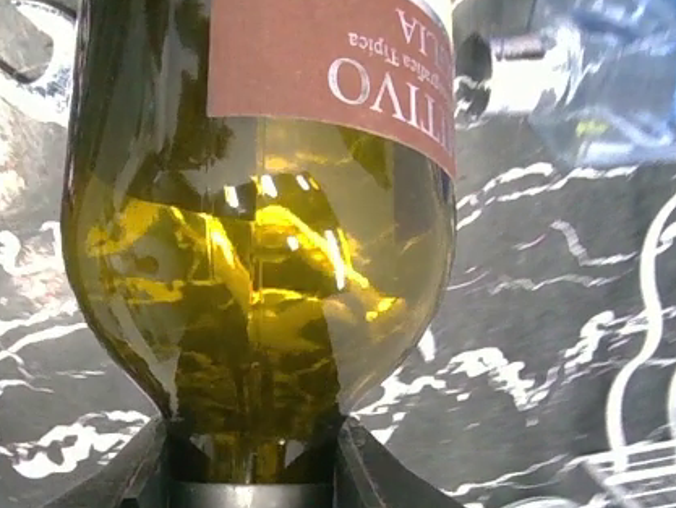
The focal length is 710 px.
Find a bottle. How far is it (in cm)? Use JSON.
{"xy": [260, 200], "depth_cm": 10.3}
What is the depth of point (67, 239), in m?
0.124
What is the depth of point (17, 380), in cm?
34.4
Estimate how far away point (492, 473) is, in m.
0.427
